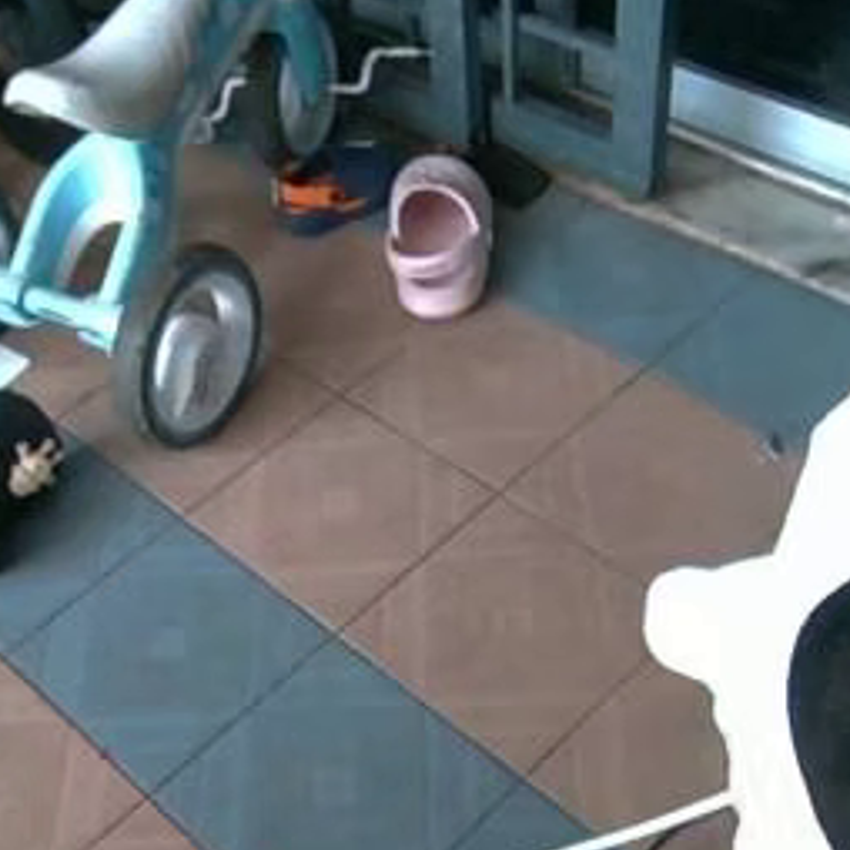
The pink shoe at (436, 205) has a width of 0.092 metres.
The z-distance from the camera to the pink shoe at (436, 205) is 1.190 metres.
